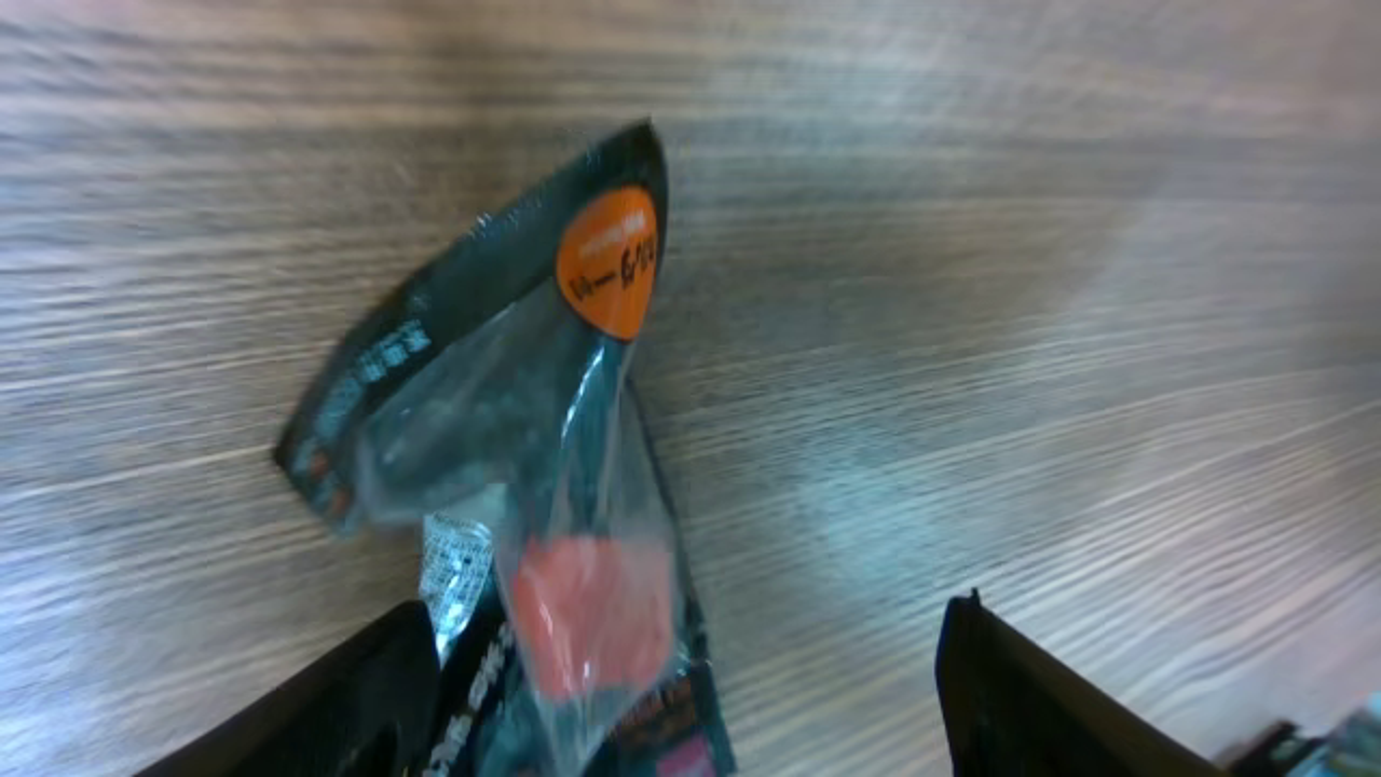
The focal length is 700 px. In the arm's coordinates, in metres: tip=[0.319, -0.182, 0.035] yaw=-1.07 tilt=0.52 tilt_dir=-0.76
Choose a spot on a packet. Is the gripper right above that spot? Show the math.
Packet: pixel (462, 432)
Going straight down, the gripper lands at: (570, 500)
Error right in the image ≈ -0.020 m
Error up in the image ≈ 0.020 m
Image right, in the arm's axes = (cos(yaw), sin(yaw)) = (cos(-1.07), sin(-1.07)) = (0.480, -0.877)
Image up, in the arm's axes = (-sin(yaw), cos(yaw)) = (0.877, 0.480)
Move = error right × image right + error up × image up = -0.020 × (0.480, -0.877) + 0.020 × (0.877, 0.480) = (0.008, 0.027) m
New position = tip + move = (0.319, -0.182) + (0.008, 0.027) = (0.327, -0.155) m
Length of the move = √(0.008² + 0.027²) = 0.028 m
Lined up (within 0.02 m)? 0.028 ≥ 0.02, so no
